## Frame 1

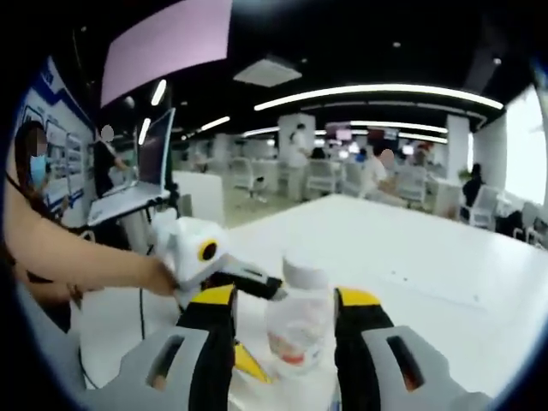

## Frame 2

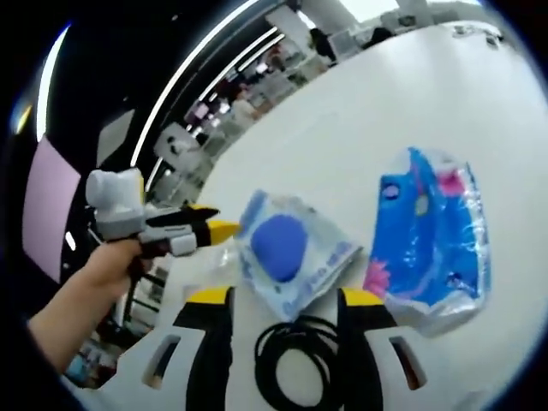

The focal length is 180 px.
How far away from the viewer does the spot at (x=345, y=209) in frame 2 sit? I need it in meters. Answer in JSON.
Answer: {"answer_m": 0.20}
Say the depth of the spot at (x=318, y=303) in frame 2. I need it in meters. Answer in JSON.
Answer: {"answer_m": 0.16}
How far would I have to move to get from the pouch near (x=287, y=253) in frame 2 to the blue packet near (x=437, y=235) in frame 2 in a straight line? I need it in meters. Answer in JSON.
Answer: {"answer_m": 0.16}
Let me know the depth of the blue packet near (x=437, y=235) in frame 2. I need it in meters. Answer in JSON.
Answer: {"answer_m": 0.09}
